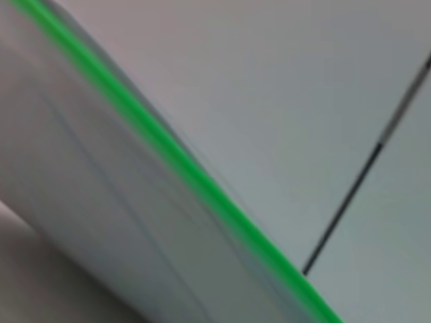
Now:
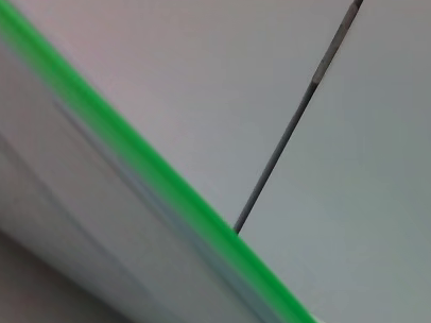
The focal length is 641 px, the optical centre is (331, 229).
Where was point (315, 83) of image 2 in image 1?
[380, 144]
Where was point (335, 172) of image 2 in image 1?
[398, 228]
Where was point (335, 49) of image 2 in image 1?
[402, 111]
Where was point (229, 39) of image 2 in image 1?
[300, 101]
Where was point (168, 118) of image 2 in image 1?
[238, 173]
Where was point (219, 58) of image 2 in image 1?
[289, 119]
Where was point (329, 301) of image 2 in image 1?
out of view
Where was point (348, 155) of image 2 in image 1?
[411, 212]
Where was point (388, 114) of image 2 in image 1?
out of view
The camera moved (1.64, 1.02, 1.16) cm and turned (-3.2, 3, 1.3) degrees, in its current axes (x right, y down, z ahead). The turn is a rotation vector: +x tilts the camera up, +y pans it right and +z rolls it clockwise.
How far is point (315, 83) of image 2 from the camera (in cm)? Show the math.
In image 1: (380, 144)
Lens distortion: small
With the camera's turn undone = (380, 144) rotated by (3.2, -3, -1.3) degrees = (344, 107)
Parallax in x = 344 - 315 = 29 px
Pixels from centre = 344 - 331 = 13 px
Depth = (focal length * move right - pixels from centre * move ahead) / parallax = (641 * 1.64 - 13 * 1.16) / 29 = (1051.24 - 15.08) / 29 = 1036.16 / 29 = 35.7 cm
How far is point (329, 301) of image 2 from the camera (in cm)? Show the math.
In image 1: out of view, so can't triangulate
Estimated depth ≈ 38.2 cm
